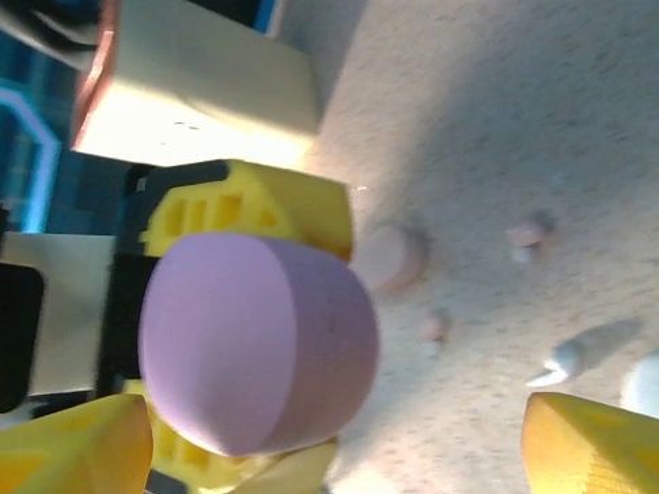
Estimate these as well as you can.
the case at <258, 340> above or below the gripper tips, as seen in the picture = Above
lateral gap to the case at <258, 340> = Left: 0.013 m
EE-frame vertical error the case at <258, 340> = Up: 0.013 m
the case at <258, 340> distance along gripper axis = 0.006 m
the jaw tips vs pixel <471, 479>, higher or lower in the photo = Higher
